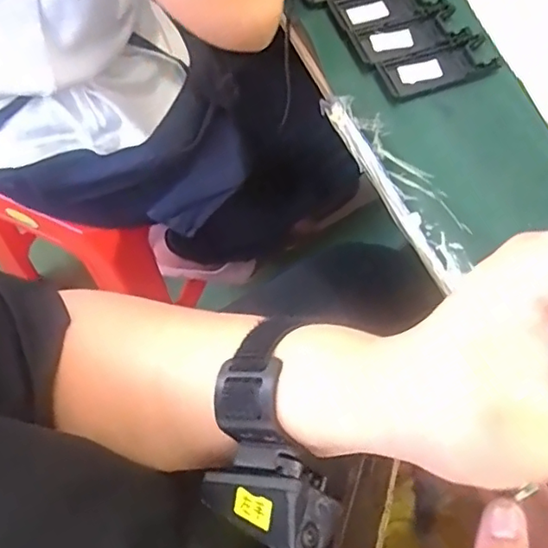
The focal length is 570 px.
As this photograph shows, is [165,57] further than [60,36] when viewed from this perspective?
Yes

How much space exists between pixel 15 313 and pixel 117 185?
0.331 m

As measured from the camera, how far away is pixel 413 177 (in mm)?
451

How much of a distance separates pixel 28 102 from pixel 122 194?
0.140 m

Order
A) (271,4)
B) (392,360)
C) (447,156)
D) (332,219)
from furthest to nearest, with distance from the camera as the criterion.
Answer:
(332,219) → (447,156) → (271,4) → (392,360)

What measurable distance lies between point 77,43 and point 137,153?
0.433ft

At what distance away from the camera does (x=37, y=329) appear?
1.048ft

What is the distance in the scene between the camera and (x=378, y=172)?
448 mm

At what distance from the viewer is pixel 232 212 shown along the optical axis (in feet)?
2.434

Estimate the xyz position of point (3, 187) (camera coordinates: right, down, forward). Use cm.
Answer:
(-28.5, -9.1, 61.8)

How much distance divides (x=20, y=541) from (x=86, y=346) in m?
0.109

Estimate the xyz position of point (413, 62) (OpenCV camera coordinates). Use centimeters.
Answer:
(12.0, -18.1, 48.9)

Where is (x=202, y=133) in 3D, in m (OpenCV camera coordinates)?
(-0.076, -0.151, 0.621)

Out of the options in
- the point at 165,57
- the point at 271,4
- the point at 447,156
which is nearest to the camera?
the point at 271,4

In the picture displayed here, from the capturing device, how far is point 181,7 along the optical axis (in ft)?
1.287

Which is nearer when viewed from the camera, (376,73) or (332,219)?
(376,73)

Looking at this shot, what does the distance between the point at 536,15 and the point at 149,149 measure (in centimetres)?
39.6

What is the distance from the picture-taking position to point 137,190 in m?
0.643

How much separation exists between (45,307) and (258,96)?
374 millimetres

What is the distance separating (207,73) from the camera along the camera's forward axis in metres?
0.636

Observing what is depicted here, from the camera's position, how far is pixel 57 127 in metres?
0.564

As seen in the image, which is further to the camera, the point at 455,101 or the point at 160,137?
the point at 160,137

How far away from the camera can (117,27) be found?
1.668ft
